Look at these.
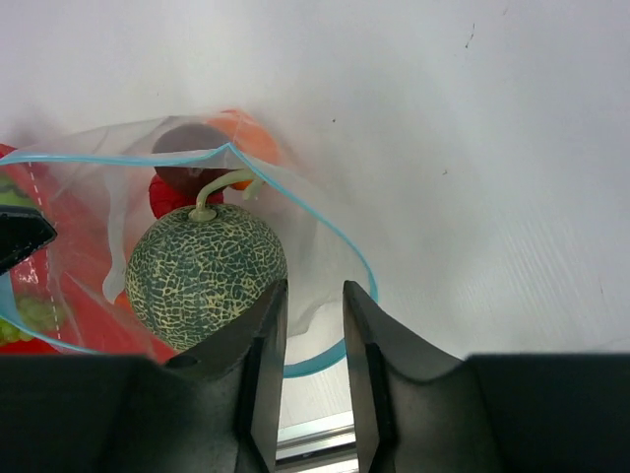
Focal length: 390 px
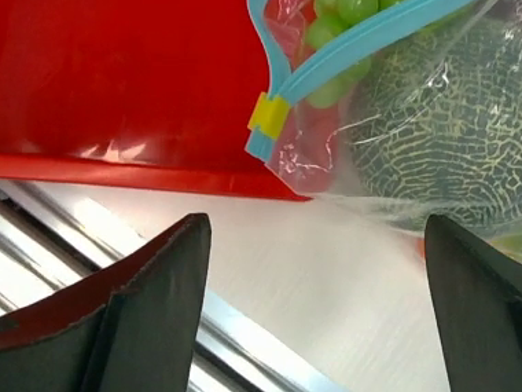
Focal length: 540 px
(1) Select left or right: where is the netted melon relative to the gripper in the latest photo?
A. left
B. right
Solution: B. right
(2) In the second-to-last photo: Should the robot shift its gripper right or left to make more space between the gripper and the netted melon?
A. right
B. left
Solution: A. right
